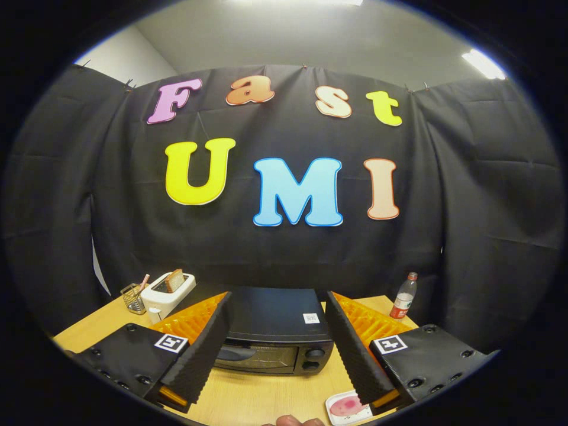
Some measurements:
From where the camera is, is the spot at pixel (412, 202) the more distant one compared to the spot at pixel (323, 326)?
=> yes
distance camera the spot at pixel (347, 111)
Answer in metres. Leave out the unit.
=> 0.728
The spot at pixel (347, 111) and the spot at pixel (323, 326): distance in metres? Leave out the unit.
=> 0.927
I need to know: is the spot at pixel (359, 301) over 1.6 m from the camera?
=> no
Give the depth of the spot at pixel (433, 150) relative to the camera. Answer in metres. Leave out the unit.
=> 0.693
What's the camera depth reading for the spot at pixel (302, 186) in metres? Leave out the unit.
=> 0.707
What depth would a depth sensor at the camera report for the spot at pixel (251, 216) in metres? Leave out the unit.
=> 0.695
